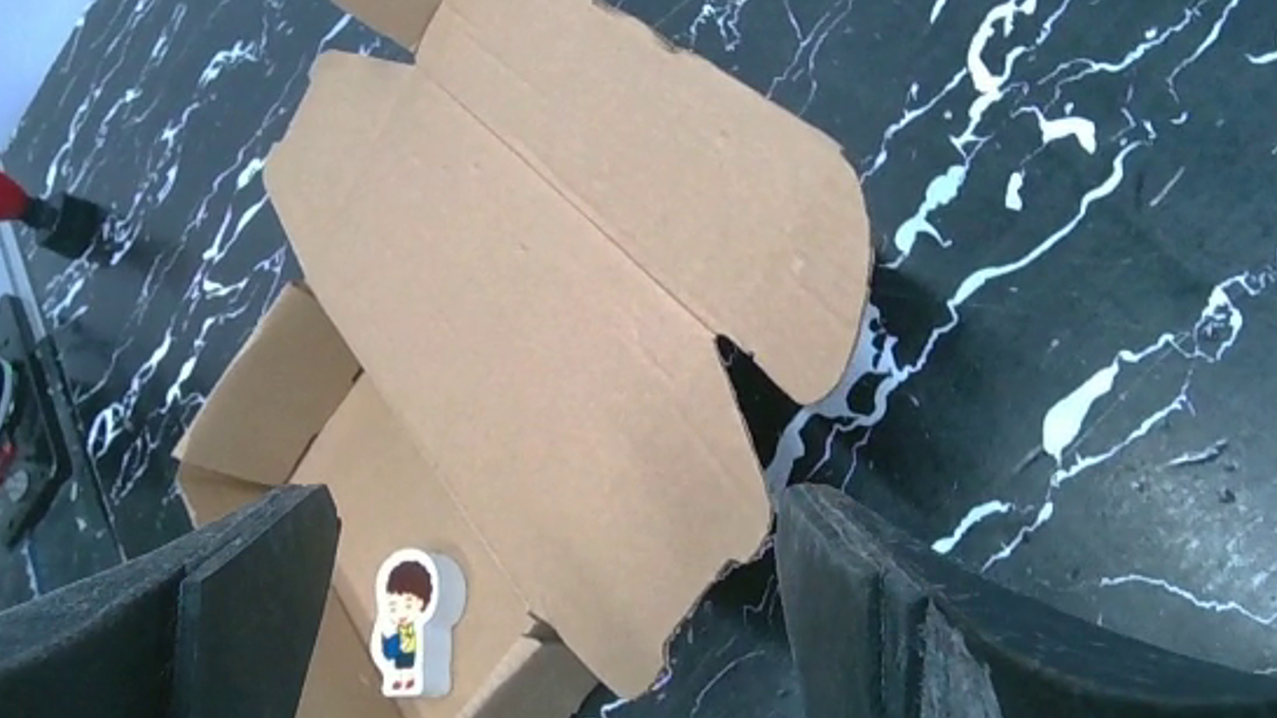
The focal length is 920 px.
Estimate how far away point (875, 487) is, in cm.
25.2
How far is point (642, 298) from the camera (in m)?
0.23
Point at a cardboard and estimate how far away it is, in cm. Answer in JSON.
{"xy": [534, 213], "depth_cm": 25.8}
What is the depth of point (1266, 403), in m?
0.20
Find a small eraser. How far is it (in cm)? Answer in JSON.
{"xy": [419, 583], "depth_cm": 32.1}
